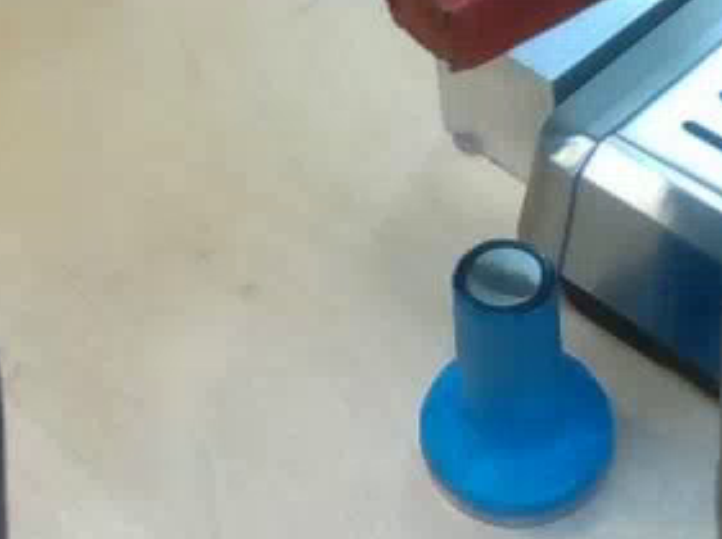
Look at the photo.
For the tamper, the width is 4 cm.
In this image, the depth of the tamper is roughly 39 cm.
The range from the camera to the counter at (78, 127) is 54 cm.
